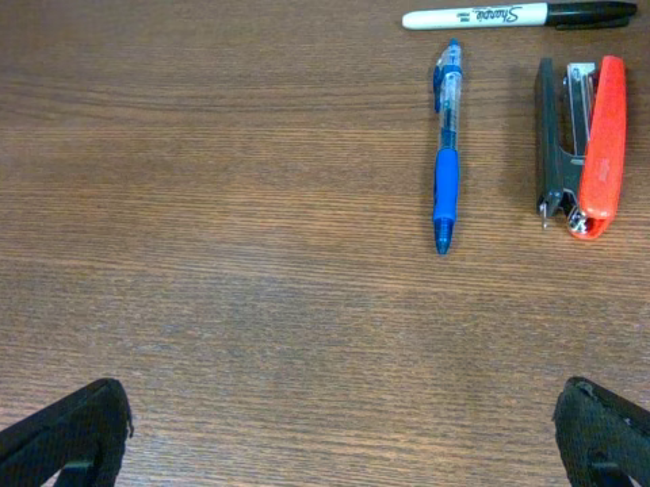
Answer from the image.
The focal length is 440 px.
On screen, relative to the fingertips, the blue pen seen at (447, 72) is higher.
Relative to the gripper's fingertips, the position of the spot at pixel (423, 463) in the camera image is lower.
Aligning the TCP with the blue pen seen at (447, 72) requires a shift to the right.
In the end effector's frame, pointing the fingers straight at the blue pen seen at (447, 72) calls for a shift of 5.7 centimetres to the right and 5.0 centimetres up.
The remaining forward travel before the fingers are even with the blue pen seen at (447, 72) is 19.8 centimetres.
